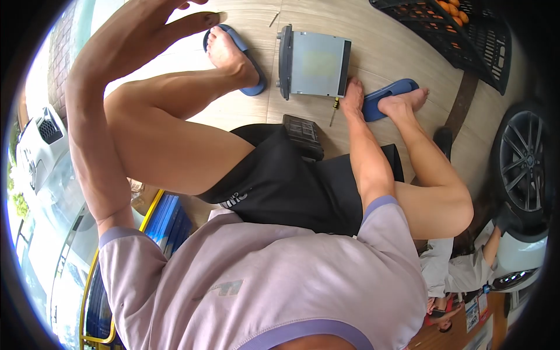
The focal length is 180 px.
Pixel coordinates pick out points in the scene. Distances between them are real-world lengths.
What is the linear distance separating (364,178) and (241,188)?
0.801 ft

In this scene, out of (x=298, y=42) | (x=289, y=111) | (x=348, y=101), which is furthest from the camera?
(x=289, y=111)

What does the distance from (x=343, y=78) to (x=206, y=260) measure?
19.89 inches

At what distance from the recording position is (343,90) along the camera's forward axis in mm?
431

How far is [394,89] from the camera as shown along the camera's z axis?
0.438 m

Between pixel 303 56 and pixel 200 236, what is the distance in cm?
45.6

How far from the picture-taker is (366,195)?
0.313m

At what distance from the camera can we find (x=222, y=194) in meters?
0.329

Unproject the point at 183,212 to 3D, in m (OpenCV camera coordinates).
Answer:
(-0.496, 0.169, 0.808)

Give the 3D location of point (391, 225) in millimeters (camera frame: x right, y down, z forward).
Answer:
(175, 73, 238)

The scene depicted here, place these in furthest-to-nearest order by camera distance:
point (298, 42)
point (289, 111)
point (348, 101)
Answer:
point (289, 111) > point (348, 101) > point (298, 42)

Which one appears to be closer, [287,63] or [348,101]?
[287,63]

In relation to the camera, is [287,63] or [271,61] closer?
[287,63]

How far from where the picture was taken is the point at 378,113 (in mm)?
533

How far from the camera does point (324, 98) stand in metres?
0.547

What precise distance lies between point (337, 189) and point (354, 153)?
0.323ft

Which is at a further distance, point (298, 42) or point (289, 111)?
point (289, 111)

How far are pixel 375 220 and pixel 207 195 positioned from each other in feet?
1.011

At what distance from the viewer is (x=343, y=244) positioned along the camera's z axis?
0.794 ft

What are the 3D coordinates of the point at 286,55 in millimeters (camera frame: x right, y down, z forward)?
(13, -306, 363)

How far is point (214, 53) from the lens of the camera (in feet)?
1.298

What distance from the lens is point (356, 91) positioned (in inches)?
17.33

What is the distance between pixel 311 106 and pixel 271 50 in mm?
240
